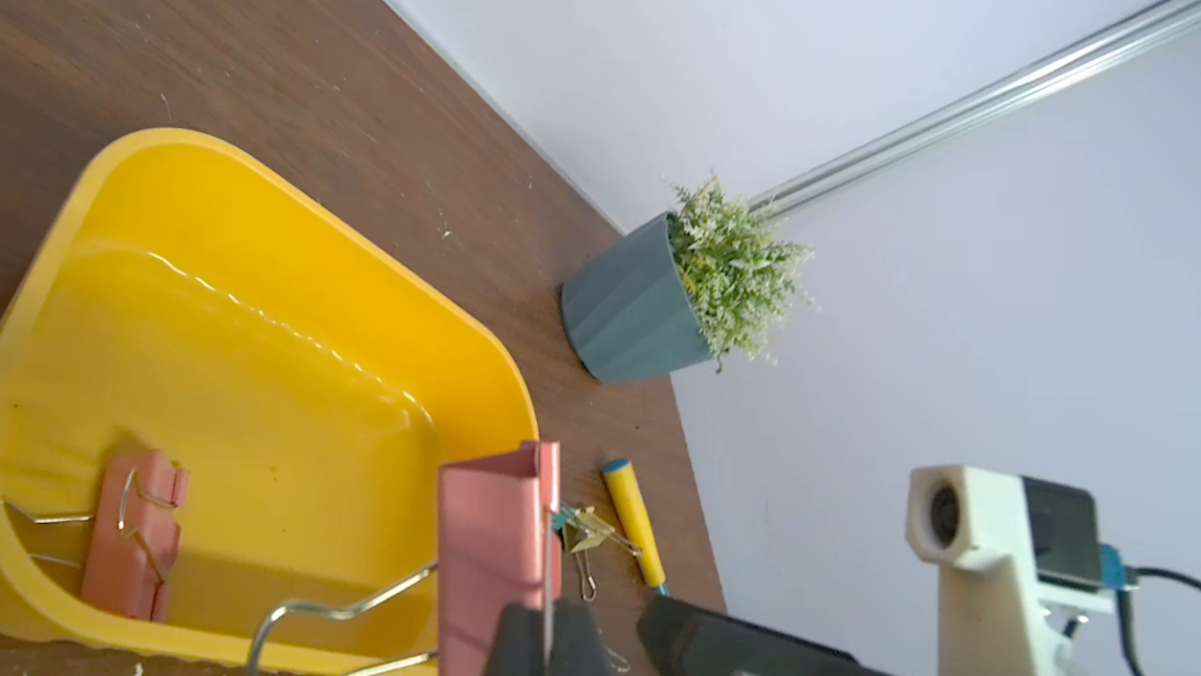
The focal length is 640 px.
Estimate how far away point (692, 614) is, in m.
0.22
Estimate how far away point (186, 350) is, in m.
0.27
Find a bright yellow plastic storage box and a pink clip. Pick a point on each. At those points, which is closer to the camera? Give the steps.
Bright yellow plastic storage box: at (217, 332), depth ≈ 28.9 cm
Pink clip: at (134, 547), depth ≈ 21.7 cm
Comparison: 21.7 < 28.9
Closer: pink clip
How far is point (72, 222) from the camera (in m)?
0.19
